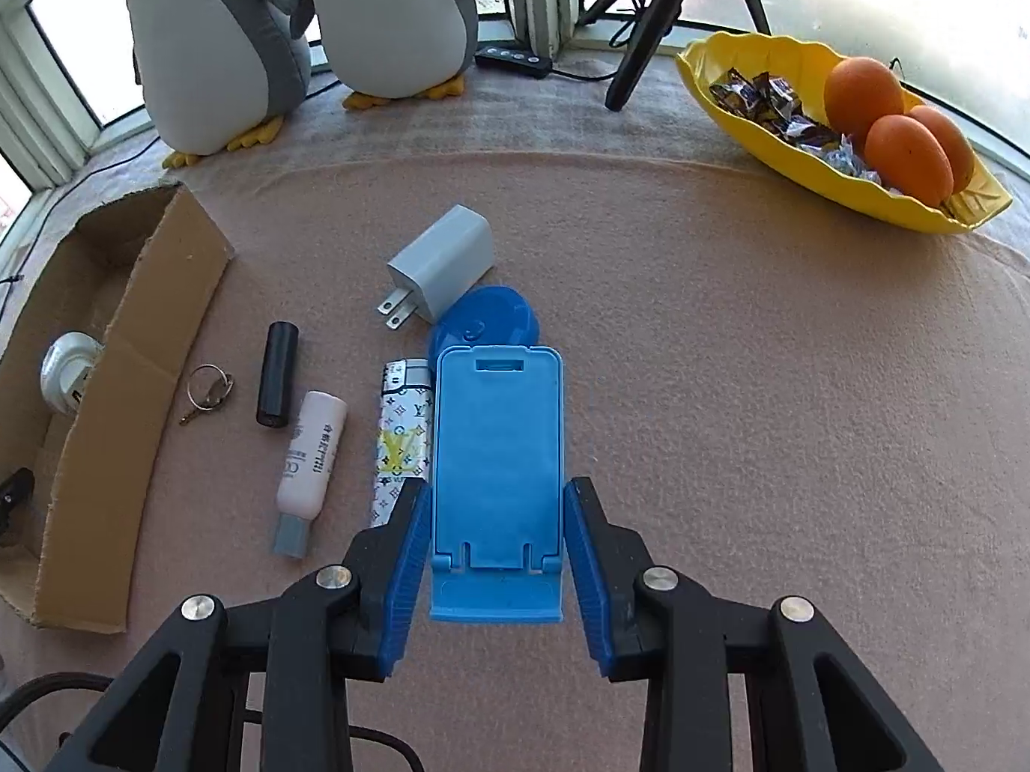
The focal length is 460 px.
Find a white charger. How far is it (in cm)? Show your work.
Pixel: (449, 254)
Edges: (385, 316), (487, 221)
Apparent size = sqrt((487 - 385)^2 + (316 - 221)^2) = 139 px
Real size ≈ 6.3 cm
Distance from the camera = focal length * real size / apparent size = 460 * 6.3 / 139 = 20.8 cm
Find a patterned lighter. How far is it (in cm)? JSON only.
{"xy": [404, 427], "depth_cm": 18.8}
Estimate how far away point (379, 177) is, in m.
0.28
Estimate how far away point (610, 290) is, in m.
0.22
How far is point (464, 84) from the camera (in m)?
0.33
